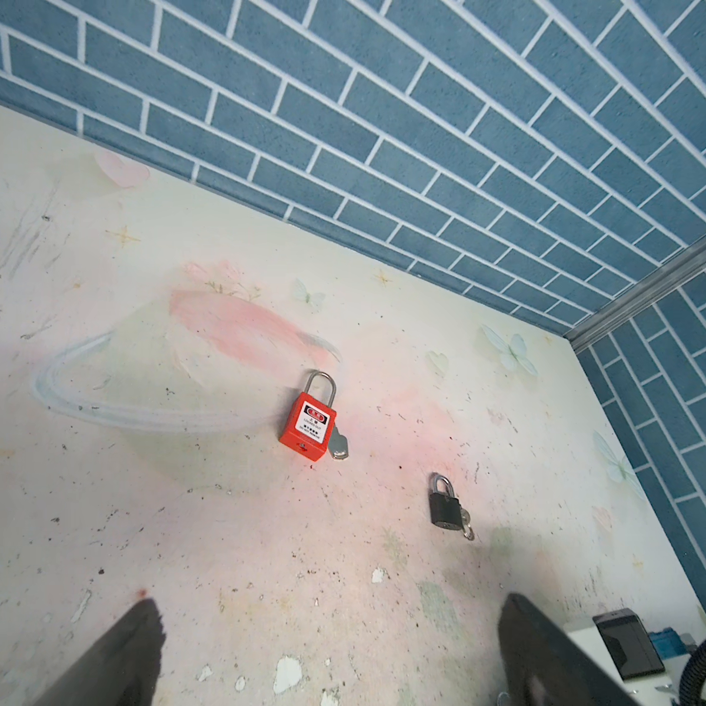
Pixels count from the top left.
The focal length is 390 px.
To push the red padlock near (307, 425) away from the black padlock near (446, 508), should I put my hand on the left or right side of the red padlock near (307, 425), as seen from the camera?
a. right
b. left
a.
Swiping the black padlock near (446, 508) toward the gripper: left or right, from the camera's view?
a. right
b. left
b.
